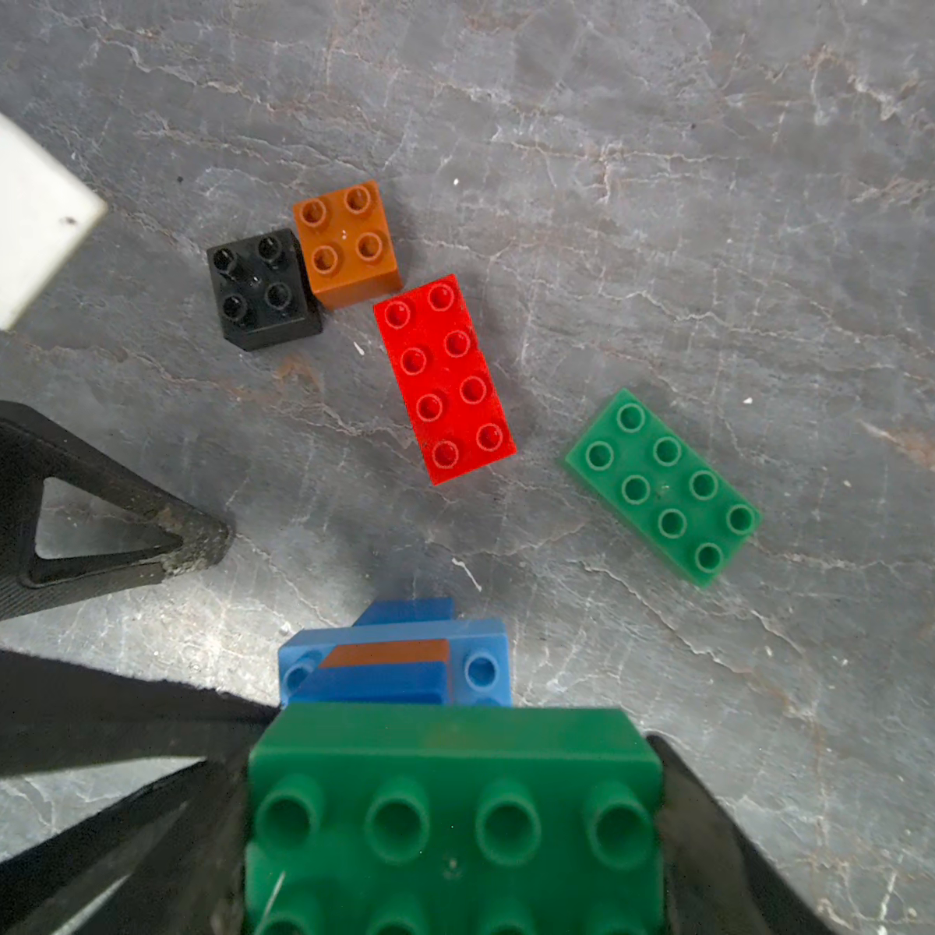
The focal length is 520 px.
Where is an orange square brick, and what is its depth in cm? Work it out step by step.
Pixel: (338, 222)
Edge pixels: (304, 257), (390, 235)
Span in the image = sqrt((390 - 304)^2 + (257 - 235)^2) = 89 px
Real span: about 3.1 cm
Distance from the camera = focal length * real span / span in the image = 520 * 3.1 / 89 = 18.1 cm
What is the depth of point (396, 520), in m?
0.202
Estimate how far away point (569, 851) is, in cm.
7.9
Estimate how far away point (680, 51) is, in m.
0.204
